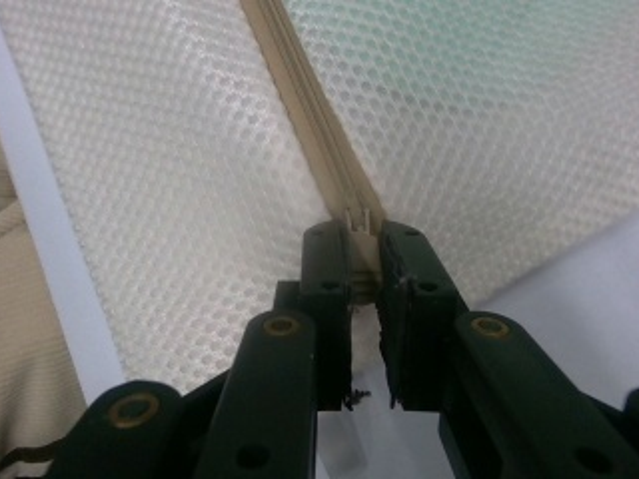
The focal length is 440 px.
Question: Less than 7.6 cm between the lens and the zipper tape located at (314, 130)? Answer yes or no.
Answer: No

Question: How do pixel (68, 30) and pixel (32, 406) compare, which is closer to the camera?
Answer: Pixel (68, 30)

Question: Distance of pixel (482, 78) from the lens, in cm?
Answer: 14.1 cm

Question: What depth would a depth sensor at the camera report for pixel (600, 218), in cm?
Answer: 13.4 cm

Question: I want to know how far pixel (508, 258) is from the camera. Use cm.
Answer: 13.5 cm

